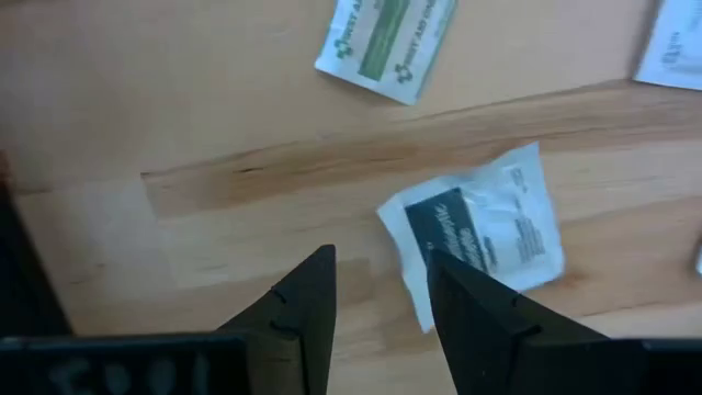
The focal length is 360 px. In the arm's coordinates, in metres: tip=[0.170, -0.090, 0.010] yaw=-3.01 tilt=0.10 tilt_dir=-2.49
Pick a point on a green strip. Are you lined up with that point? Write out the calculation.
Green strip: pixel (386, 29)
Going straight down, the gripper lands at: (379, 242)
Offset right in the image ≈ 0.002 m
Offset up in the image ≈ 0.068 m
Image right, in the arm's axes = (cos(yaw), sin(yaw)) = (cos(-3.01), sin(-3.01)) = (-0.991, -0.131)
Image up, in the arm's axes = (-sin(yaw), cos(yaw)) = (0.131, -0.991)
Move = offset right * image right + offset up * image up = 0.002 * (-0.991, -0.131) + 0.068 * (0.131, -0.991) = (0.007, -0.068) m
New position = tip + move = (0.170, -0.090) + (0.007, -0.068) = (0.177, -0.158) m
Length of the move = sqrt(0.007^2 + (-0.068)^2) = 0.068 m
Lined up (within 0.02 m)? 0.068 >= 0.02, so no
